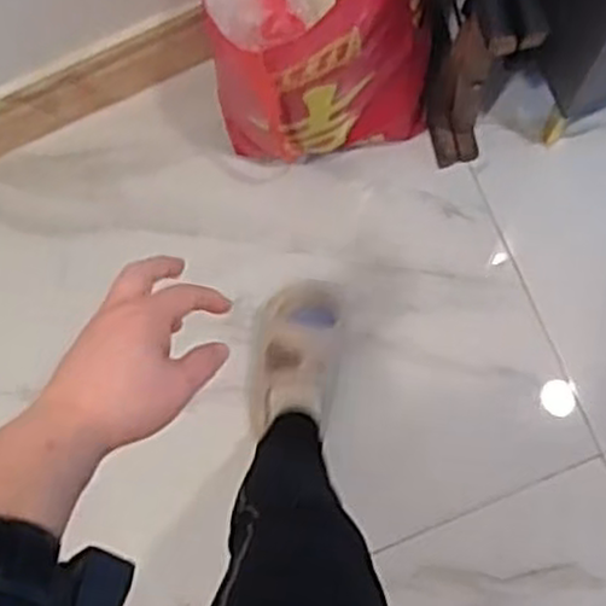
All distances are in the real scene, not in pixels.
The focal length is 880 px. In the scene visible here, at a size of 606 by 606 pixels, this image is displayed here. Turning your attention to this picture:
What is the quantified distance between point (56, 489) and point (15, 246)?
106.3 cm

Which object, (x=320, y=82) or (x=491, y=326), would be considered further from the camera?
(x=491, y=326)

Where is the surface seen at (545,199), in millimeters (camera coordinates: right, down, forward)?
(368, -155, 1340)

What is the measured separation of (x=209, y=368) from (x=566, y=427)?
90.9 centimetres

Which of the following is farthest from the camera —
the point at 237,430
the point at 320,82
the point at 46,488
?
the point at 237,430

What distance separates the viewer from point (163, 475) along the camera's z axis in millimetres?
1234

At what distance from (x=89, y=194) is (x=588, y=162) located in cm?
76.7

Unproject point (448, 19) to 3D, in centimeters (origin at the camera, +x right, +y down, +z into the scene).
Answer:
(19.9, -38.2, 123.3)

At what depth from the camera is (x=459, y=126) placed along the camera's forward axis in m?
1.284

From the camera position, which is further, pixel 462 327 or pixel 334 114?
pixel 462 327

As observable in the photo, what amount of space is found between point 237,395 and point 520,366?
1.396 feet

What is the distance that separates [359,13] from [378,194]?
372 mm

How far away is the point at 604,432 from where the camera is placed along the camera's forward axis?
1.264 m

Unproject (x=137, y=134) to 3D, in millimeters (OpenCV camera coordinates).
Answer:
(-253, -255, 1390)

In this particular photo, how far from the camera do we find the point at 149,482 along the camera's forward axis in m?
1.224

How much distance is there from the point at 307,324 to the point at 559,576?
0.525 meters

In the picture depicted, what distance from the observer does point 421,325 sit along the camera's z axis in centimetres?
132.0

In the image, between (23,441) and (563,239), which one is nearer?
(23,441)

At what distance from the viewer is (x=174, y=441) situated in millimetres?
1245

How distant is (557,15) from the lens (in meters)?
1.120

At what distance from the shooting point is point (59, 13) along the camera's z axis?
1286 millimetres

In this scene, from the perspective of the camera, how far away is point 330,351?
120.3cm

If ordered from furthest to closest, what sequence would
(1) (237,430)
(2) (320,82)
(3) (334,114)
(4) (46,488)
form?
1. (1) (237,430)
2. (3) (334,114)
3. (2) (320,82)
4. (4) (46,488)
